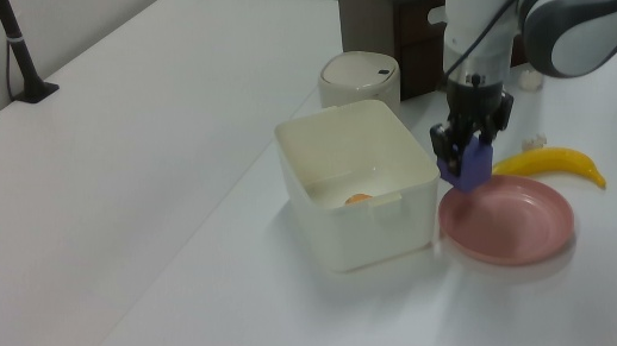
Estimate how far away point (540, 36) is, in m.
0.799
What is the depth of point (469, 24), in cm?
86.5
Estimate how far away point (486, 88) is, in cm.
94.3
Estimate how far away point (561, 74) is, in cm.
81.8
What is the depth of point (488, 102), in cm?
95.7
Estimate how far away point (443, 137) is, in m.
0.980
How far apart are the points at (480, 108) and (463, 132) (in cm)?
5.7
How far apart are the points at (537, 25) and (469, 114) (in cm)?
19.6
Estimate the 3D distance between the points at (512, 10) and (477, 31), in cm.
4.9
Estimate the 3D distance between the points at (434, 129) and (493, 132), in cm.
11.1
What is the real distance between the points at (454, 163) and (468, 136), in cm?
5.4
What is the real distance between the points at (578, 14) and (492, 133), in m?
0.299
